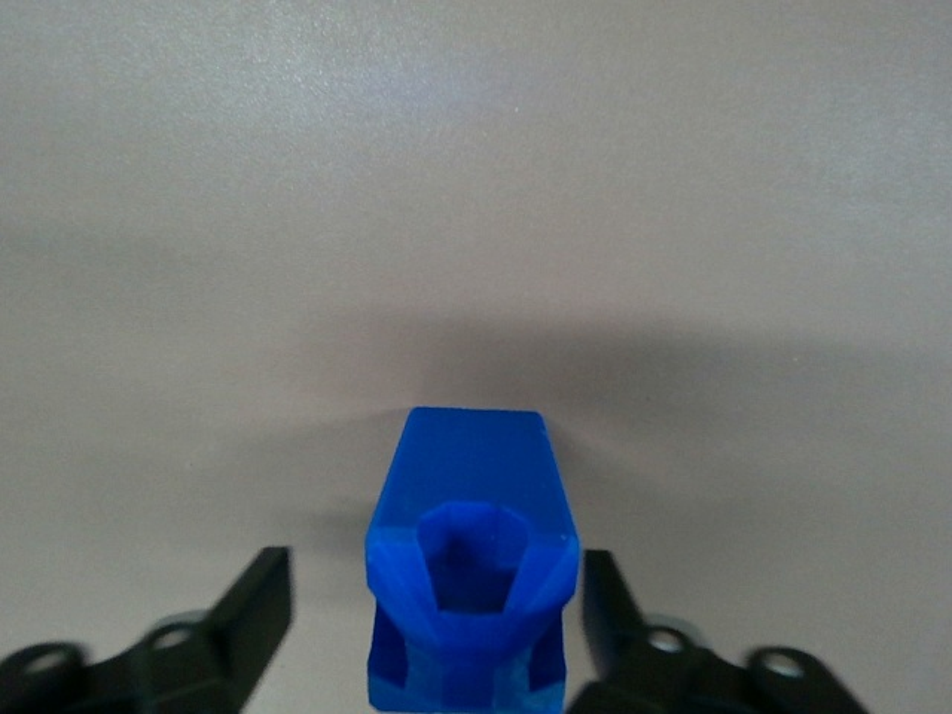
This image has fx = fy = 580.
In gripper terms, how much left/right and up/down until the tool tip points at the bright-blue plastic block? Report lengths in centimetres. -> Right 0.7 centimeters and up 1.6 centimeters
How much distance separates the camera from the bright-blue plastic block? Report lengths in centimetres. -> Approx. 13.0 centimeters
